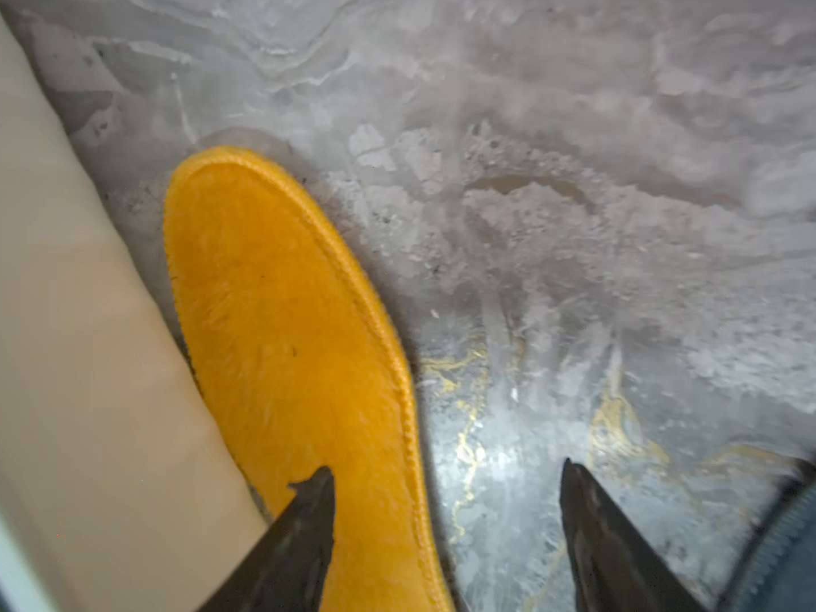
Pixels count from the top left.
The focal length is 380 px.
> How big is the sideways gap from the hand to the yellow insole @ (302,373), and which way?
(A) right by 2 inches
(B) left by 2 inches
B
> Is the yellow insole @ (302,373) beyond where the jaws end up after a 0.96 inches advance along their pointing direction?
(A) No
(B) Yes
B
